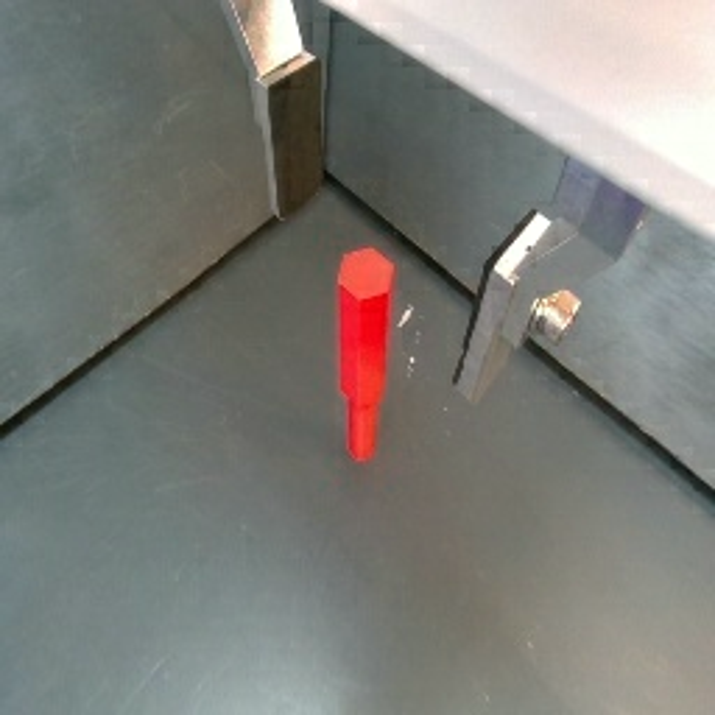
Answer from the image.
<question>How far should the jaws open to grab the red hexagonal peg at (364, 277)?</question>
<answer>1.9 cm</answer>
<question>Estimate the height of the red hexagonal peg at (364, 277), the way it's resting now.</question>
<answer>10.0 cm</answer>
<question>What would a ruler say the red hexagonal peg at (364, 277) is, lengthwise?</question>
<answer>10.0 cm</answer>
